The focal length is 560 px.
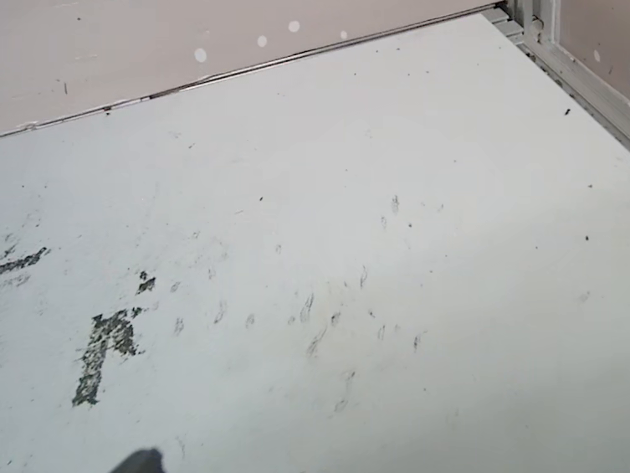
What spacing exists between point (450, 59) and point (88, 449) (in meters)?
0.309

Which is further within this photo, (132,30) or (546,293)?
(132,30)

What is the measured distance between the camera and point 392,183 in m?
0.323

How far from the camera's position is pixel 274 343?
26.8 cm

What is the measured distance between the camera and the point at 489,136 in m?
0.331

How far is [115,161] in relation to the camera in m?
0.402

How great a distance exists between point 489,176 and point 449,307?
0.292ft

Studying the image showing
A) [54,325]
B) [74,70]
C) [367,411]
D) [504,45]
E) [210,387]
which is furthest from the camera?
[74,70]

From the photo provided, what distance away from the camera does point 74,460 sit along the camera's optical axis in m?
0.256

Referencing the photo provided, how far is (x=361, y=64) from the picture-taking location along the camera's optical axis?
427 mm

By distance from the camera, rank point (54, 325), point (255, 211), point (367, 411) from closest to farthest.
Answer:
point (367, 411), point (54, 325), point (255, 211)

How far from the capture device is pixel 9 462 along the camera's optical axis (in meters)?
0.263

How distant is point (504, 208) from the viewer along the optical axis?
0.286 meters

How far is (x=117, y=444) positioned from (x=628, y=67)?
1.259ft

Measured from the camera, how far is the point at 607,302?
0.233 metres

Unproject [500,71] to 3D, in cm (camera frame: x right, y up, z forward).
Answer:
(13.3, 11.0, 37.7)

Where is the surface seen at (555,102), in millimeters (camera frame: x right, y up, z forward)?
(157, 81, 338)

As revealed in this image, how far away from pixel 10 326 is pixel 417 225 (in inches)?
7.82

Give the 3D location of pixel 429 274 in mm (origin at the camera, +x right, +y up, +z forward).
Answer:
(57, -16, 271)

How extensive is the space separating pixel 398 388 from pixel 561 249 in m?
0.101

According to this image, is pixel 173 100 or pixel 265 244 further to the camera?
pixel 173 100

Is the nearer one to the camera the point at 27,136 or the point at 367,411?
the point at 367,411

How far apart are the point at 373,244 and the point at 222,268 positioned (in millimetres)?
77
